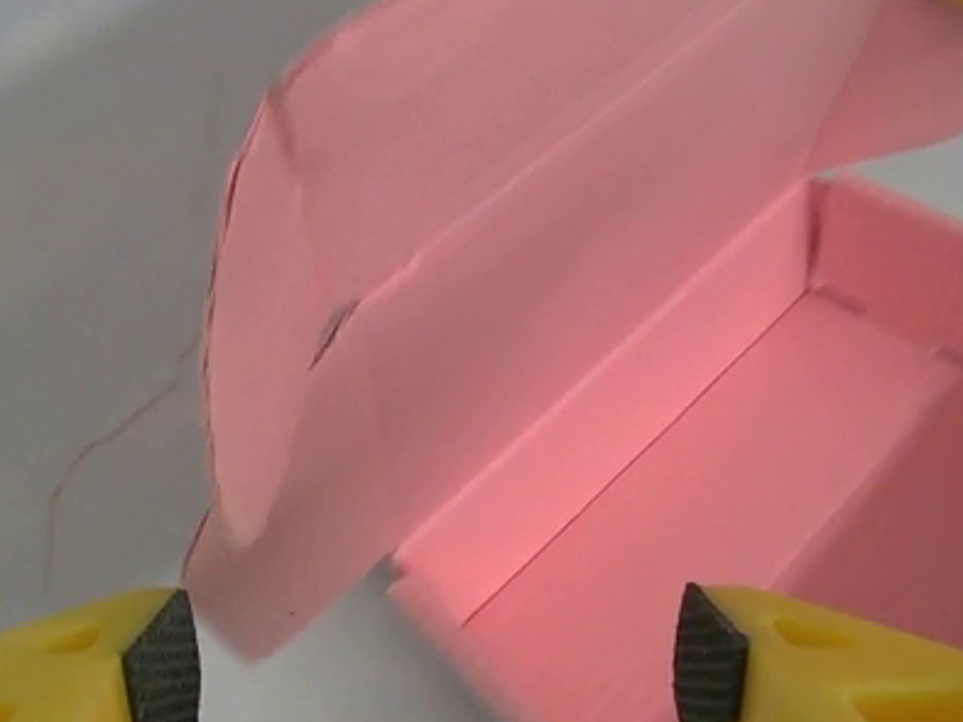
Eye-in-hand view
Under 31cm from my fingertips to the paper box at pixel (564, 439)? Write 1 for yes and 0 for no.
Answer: 1
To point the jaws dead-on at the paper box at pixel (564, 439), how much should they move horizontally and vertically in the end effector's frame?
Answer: 3.1cm right, then 6.0cm down
